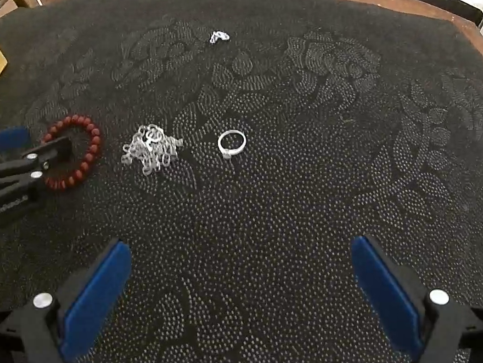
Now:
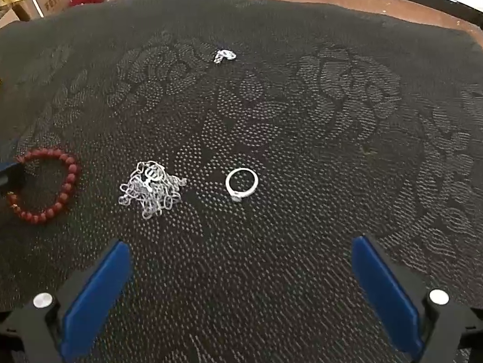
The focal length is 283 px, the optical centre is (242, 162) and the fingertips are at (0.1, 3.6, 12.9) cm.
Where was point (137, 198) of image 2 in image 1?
[138, 157]
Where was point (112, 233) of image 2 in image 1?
[114, 188]
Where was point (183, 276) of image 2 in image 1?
[178, 223]
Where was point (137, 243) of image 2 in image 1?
[137, 195]
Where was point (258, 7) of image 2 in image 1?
out of view
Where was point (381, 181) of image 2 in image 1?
[359, 145]
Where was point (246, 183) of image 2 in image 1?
[236, 143]
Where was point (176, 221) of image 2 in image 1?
[173, 176]
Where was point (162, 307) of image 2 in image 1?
[158, 253]
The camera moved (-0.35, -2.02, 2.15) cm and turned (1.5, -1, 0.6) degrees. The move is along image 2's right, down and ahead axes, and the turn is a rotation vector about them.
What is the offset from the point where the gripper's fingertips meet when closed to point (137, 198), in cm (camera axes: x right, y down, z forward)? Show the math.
Same point in image 1: (138, 157)
Lens distortion: small
Without the rotation = (138, 157) rotated by (-1.5, 1, -0.6) degrees = (144, 165)
Shift in y = 165 - 198 = -33 px
Pixels from centre = 165 - 162 = 3 px
Depth = (focal length * move down - pixels from centre * move ahead) / shift = (283 * (-2.02) - 3 * 2.15) / (-33) = (-571.66 - 6.45) / (-33) = -578.11 / (-33) = 17.5 cm
Right of the camera: about -6.9 cm
Down from the camera: about 2.4 cm
Offset = (right, down, depth) - fingertips = (-6.9, 2.4, 17.5) - (0.1, 3.6, 12.9) = (-7.0, -1.2, 4.6) cm
Between the fingers? no
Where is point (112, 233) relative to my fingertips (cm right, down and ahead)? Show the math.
Same point in image 1: (114, 188)
Lens distortion: too large to triangulate
Depth: about 15.6 cm
Right of the camera: about -8.0 cm
Down from the camera: about 4.4 cm
Offset = (right, down, depth) - fingertips = (-8.0, 4.4, 15.6) - (0.1, 3.6, 12.9) = (-8.1, 0.8, 2.7) cm
Between the fingers? no
